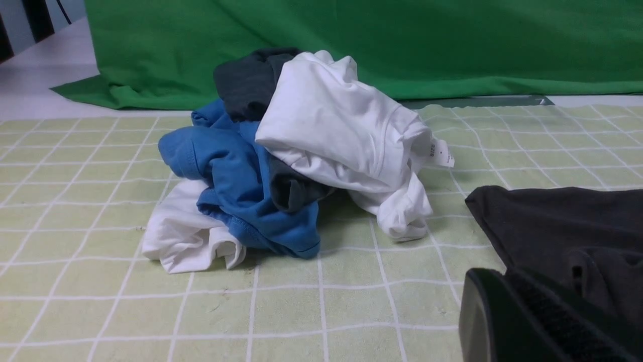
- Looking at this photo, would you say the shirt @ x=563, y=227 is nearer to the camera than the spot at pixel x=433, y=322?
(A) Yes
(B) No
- (B)
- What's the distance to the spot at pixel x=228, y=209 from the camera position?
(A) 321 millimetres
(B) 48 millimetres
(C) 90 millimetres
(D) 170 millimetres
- (A)
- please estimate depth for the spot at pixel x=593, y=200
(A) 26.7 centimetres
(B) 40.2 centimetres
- (B)
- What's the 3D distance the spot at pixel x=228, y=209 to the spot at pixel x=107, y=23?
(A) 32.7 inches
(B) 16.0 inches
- (B)
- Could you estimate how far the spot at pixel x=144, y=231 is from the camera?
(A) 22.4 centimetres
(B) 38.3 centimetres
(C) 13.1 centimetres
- (B)
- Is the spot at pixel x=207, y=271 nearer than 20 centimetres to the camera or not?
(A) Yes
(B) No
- (B)
